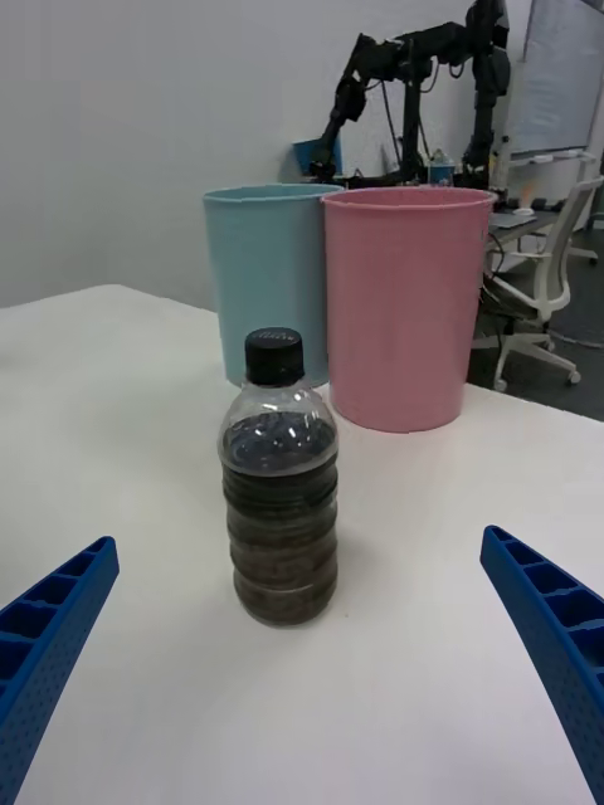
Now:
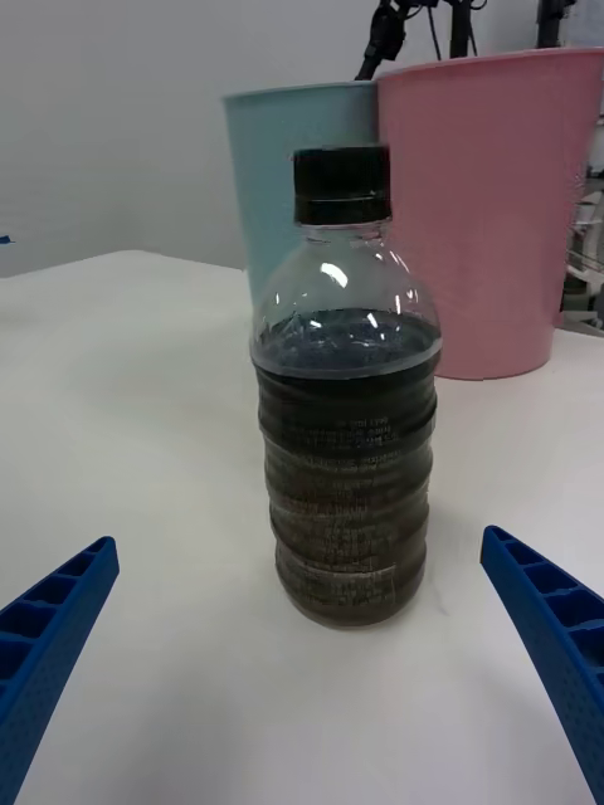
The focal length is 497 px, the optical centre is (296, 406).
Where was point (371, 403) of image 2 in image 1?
[290, 488]
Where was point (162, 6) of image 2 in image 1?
[147, 45]
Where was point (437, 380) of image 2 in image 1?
[370, 431]
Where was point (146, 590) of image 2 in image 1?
[142, 600]
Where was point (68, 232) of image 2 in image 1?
[51, 253]
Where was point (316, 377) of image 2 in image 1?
[256, 474]
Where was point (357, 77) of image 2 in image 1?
[325, 132]
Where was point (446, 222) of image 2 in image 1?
[374, 314]
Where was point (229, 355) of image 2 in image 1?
[204, 402]
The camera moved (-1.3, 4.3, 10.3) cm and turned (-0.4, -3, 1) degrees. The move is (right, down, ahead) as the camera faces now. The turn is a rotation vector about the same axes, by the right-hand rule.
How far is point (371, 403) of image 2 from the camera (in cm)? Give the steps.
Same point in image 1: (290, 488)
Lens distortion: small
With the camera's turn undone = (290, 488) rotated by (0.4, 3, -1) degrees = (317, 484)
Disparity in y = 484 - 403 = 81 px
Pixels from centre = 484 - 406 = 78 px
Depth = (focal length · move down - pixels from centre · move ahead) / disparity = (497 · 4.3 - 78 · 10.3) / 81 = (2137.1 - 803.4) / 81 = 1333.7 / 81 = 16.5 cm
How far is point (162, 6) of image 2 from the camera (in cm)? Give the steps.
Same point in image 1: (147, 45)
Lens distortion: too large to triangulate
Estimated depth ≈ 140.6 cm
